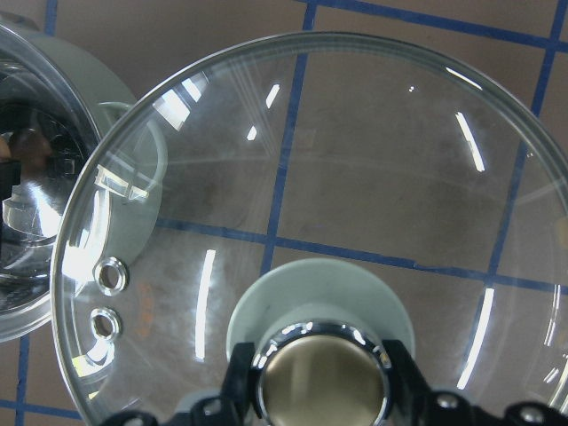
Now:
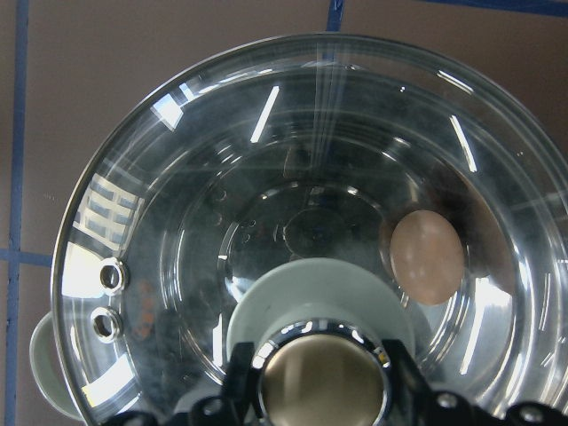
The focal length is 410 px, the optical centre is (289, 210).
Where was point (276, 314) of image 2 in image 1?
moved
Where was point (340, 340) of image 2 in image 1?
moved
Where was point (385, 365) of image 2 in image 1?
moved
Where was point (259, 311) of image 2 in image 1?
moved
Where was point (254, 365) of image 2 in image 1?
moved
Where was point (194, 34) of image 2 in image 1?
out of view
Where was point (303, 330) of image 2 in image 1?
moved
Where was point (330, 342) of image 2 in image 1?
moved
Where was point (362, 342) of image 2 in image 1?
moved
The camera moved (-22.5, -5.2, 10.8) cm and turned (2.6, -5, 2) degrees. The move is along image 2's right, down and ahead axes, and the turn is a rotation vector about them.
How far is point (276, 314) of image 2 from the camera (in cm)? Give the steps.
Match in image 1: it moved, so can't triangulate
Depth: about 15.1 cm
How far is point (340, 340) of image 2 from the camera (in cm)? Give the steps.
Match in image 1: it moved, so can't triangulate
Depth: about 12.8 cm
